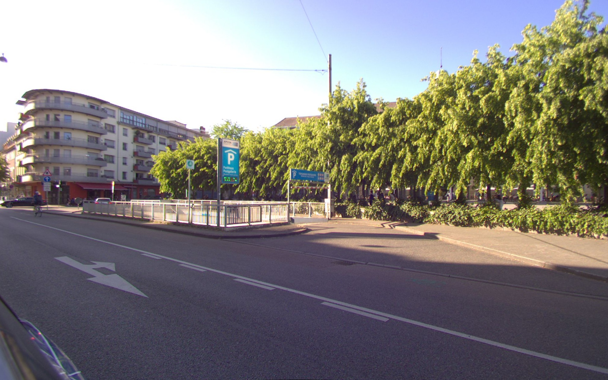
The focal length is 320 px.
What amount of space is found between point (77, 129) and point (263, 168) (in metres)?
41.9

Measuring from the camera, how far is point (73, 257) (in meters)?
7.74

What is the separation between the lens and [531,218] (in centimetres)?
1195

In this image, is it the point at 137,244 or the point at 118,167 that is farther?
the point at 118,167

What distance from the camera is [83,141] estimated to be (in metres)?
53.9

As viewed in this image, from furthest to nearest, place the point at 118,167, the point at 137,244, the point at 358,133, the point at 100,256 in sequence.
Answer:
the point at 118,167 > the point at 358,133 > the point at 137,244 > the point at 100,256

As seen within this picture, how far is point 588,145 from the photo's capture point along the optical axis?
33.1 ft

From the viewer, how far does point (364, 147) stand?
19374 millimetres

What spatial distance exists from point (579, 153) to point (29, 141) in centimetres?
7406

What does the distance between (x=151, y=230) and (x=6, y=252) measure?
6.90 meters

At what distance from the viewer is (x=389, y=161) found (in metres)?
16.9

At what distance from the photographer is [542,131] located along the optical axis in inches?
449

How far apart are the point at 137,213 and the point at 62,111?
4496 centimetres

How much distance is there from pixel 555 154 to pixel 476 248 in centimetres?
484

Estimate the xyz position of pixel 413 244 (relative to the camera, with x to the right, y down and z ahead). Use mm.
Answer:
(3727, 1760, 10357)

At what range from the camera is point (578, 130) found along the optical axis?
10.4 meters

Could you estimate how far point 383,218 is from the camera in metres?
17.6

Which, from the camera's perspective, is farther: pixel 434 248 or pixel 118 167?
pixel 118 167

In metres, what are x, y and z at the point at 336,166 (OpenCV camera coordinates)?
(2.38, -1.40, 20.02)

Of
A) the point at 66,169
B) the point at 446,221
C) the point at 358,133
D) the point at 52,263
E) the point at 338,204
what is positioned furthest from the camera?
the point at 66,169

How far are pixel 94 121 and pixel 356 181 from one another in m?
55.3

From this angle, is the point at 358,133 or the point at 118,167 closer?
the point at 358,133

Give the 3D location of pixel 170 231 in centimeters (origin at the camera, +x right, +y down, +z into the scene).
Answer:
(-583, 190, 1429)
